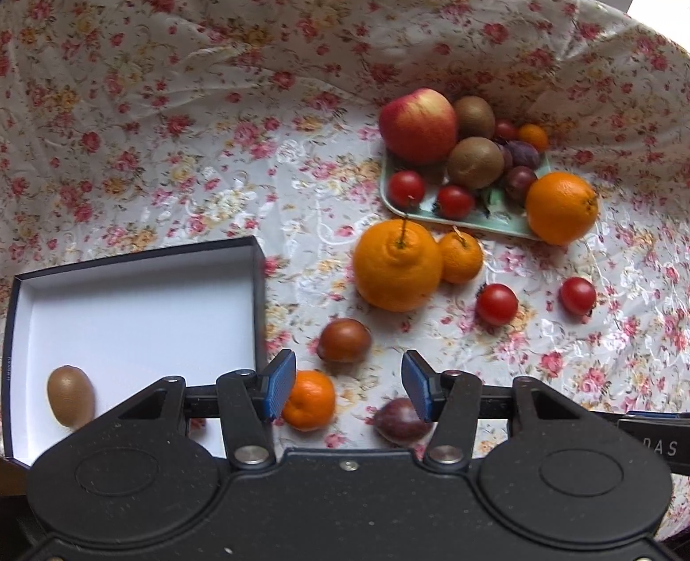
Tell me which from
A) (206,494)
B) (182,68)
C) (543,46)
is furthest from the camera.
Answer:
(182,68)

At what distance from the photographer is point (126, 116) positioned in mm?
272

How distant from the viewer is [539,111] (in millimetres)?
288

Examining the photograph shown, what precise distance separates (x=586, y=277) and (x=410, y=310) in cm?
19.2

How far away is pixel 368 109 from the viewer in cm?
33.7

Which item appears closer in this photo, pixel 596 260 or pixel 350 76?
pixel 596 260

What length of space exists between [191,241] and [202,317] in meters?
0.080

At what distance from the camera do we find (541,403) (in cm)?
8.0

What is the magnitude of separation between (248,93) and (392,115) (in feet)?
0.537

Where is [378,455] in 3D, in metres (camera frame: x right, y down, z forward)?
(0.007, 0.036, 0.061)

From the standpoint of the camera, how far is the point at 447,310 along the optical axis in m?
0.263

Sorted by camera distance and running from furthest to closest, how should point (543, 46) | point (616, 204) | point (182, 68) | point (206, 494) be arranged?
point (616, 204) > point (182, 68) > point (543, 46) > point (206, 494)

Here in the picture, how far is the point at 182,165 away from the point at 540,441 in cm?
38.3

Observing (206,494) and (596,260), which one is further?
(596,260)

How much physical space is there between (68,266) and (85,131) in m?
0.153

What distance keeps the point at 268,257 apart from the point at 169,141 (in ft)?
0.618

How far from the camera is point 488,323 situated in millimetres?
257

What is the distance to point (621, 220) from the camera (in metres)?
0.292

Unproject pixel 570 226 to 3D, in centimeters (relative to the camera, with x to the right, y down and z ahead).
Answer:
(18.8, -4.5, 22.7)

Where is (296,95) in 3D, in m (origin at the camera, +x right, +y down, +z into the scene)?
(-0.055, -0.203, 0.321)

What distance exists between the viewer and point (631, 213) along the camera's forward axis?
297mm

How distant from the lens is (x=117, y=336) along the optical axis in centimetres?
25.7

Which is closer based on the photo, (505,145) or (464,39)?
(464,39)
